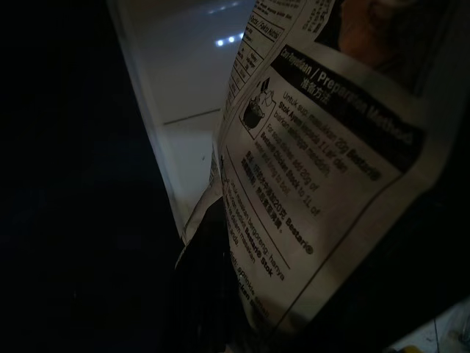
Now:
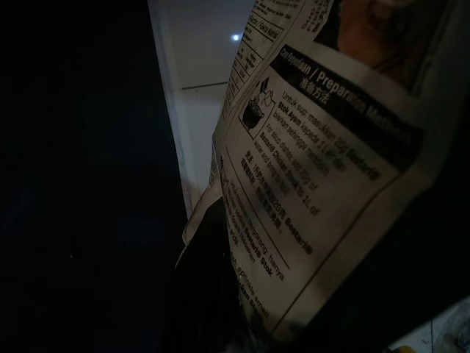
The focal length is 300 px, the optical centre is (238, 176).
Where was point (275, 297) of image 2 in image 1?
moved
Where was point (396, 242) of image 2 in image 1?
on the gripper
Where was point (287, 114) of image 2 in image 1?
on the gripper
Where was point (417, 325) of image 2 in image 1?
on the gripper
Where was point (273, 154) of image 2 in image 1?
on the gripper
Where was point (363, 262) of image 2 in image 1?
on the gripper
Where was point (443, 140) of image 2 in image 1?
on the gripper
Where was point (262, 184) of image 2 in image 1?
on the gripper
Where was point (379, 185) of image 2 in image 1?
on the gripper
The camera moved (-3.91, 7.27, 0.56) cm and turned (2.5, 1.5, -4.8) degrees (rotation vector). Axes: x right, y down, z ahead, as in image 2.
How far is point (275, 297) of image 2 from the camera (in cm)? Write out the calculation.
Same point in image 1: it moved, so can't triangulate
Depth by eye ~ 6.4 cm
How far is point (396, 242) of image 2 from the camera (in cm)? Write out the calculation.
Same point in image 1: it moves with the camera, so can't triangulate
Depth by eye ~ 6.1 cm
